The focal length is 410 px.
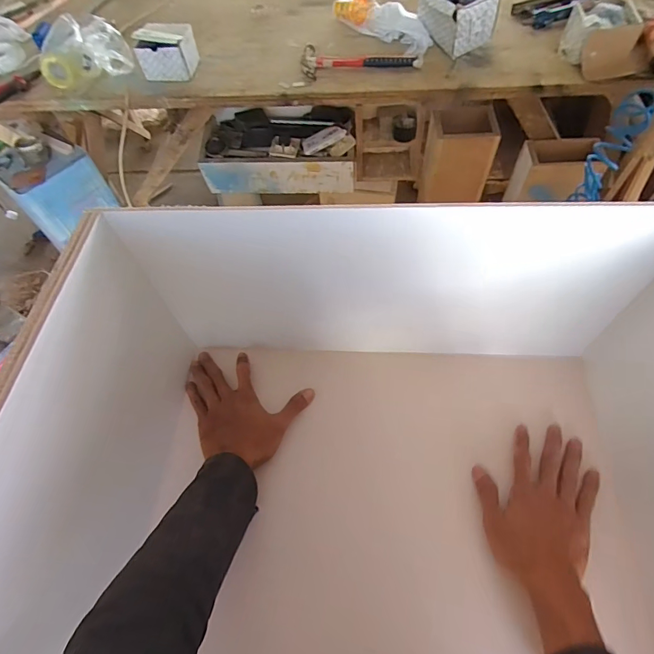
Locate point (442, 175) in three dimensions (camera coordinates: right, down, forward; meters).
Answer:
(0.341, -0.446, 1.210)

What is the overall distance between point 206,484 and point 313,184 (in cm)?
100.2

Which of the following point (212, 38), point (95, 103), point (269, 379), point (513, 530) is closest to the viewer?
point (513, 530)

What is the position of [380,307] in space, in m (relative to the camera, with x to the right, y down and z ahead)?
(0.077, -0.028, 0.590)

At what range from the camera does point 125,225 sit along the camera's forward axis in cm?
41.4

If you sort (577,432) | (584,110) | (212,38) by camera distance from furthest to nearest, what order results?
(584,110)
(212,38)
(577,432)

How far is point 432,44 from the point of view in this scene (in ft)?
3.529

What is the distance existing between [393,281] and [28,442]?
0.446 metres

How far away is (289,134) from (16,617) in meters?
1.160

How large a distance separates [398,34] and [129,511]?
1252mm

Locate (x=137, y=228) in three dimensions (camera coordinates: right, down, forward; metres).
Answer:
(-0.198, -0.103, 0.428)

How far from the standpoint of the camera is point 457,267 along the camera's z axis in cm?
54.7

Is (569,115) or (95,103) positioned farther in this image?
(569,115)

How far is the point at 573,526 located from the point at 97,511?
49.0 cm

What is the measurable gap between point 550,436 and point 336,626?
0.360 metres

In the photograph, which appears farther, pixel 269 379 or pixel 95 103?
pixel 95 103

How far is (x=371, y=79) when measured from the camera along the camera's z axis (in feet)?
3.374

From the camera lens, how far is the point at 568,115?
5.397 ft

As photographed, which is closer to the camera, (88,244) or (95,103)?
(88,244)

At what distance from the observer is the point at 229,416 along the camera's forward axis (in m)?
0.526

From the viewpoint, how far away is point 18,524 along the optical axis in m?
0.310

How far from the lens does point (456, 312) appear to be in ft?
1.843

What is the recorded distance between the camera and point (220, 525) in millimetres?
392
